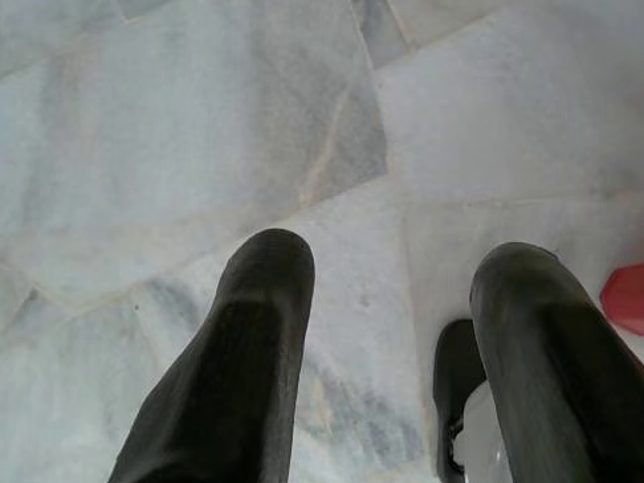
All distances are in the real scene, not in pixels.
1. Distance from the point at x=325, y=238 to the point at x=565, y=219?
28.4 centimeters.
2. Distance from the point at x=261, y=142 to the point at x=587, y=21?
42.3 centimeters.
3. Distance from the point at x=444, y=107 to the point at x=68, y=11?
51.6 centimeters.
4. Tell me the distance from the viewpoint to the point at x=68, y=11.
74.2 centimeters.
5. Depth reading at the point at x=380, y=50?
66.6 centimeters.
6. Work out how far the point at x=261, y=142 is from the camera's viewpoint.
67.8 centimeters.
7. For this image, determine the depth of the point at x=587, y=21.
63.2 centimeters.
